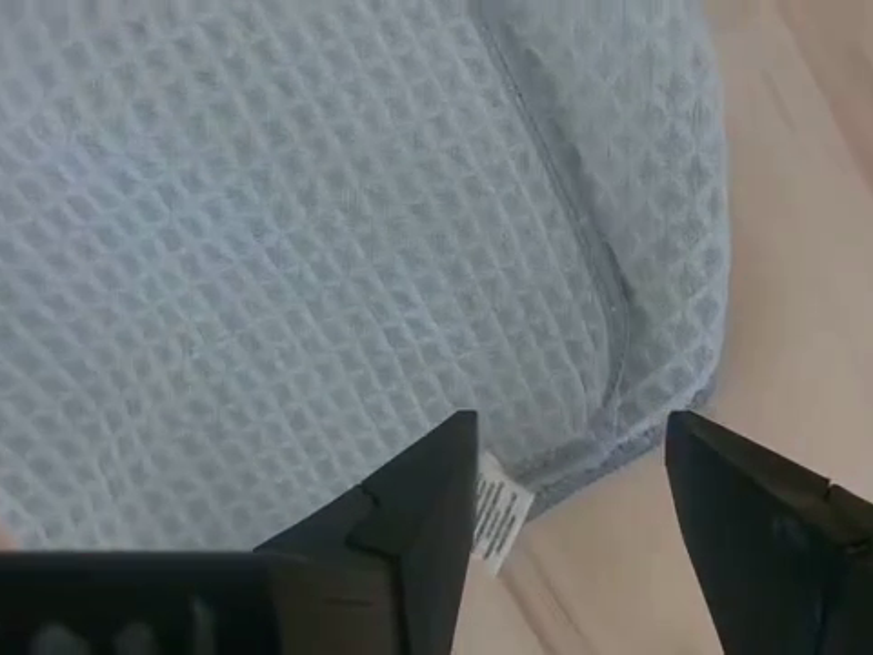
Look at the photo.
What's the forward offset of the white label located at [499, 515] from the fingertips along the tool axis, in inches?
1.4in
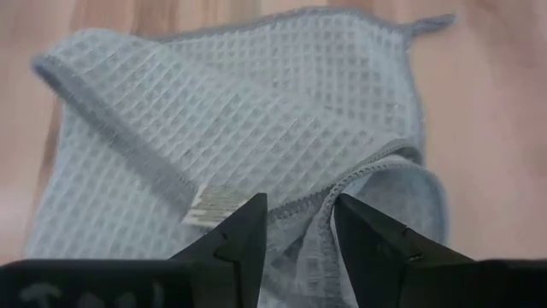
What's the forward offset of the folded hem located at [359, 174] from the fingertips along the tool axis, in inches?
0.8in
